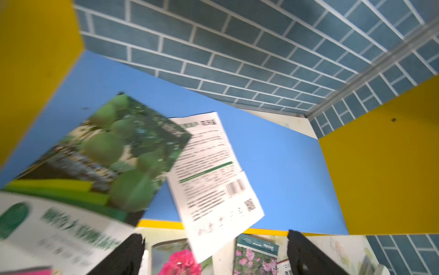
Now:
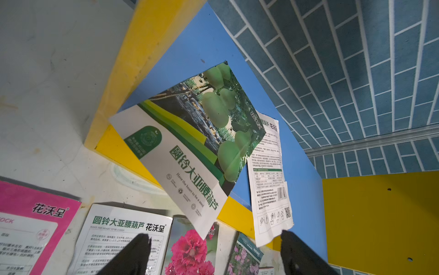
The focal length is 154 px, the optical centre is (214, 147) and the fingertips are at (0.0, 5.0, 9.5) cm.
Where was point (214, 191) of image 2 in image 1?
[108, 231]
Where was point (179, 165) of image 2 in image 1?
[54, 226]
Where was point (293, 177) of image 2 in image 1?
[257, 160]
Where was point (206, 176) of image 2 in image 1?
[94, 222]
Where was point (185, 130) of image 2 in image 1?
[60, 188]
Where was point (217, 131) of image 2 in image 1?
[109, 169]
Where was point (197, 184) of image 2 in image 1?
[83, 234]
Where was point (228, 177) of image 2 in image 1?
[134, 207]
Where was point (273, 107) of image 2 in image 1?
[211, 100]
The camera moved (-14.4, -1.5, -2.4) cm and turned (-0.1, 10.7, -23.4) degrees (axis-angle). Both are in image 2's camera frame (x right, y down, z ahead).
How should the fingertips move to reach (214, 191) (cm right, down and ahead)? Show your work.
In image 1: (108, 231)
Lens distortion: small
With the camera's turn undone = (108, 231) rotated by (0.1, -10.7, 23.4) degrees = (28, 182)
Shift in x = 28 - 214 = -186 px
Pixels from centre = 28 - 214 = -186 px
Depth = (focal length × move right - pixels from centre × move ahead) / shift = (154 × (-14.4) - (-186) × (-2.4)) / (-186) = (-2217.6 - 446.4) / (-186) = -2664 / (-186) = 14.3 cm
Right of the camera ≈ 0.0 cm
Down from the camera ≈ 3.8 cm
Offset = (right, down, depth) - fingertips = (0.0, 3.8, 14.3) - (0.0, 5.0, 9.5) = (0.0, -1.2, 4.8) cm
Would the fingertips close on that exact spot? no
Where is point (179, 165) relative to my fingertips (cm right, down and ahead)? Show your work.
In image 1: (54, 226)
Lens distortion: small
With the camera's turn undone = (54, 226) rotated by (0.1, -10.7, 23.4) degrees = (-48, 151)
Shift in x = -48 - 179 = -227 px
Pixels from centre = -48 - 214 = -262 px
Depth = (focal length × move right - pixels from centre × move ahead) / shift = (154 × (-14.4) - (-262) × (-2.4)) / (-227) = (-2217.6 - 628.8) / (-227) = -2846.4 / (-227) = 12.5 cm
Right of the camera = (x - centre x) × depth / focal length = (179 - 214) × 12.5 / 154 = -2.8 cm
Down from the camera = (y - centre y) × depth / focal length = (165 - 147) × 12.5 / 154 = 1.5 cm
Offset = (right, down, depth) - fingertips = (-2.8, 1.5, 12.5) - (0.0, 5.0, 9.5) = (-2.8, -3.5, 3.0) cm
Would the fingertips close on that exact spot? no
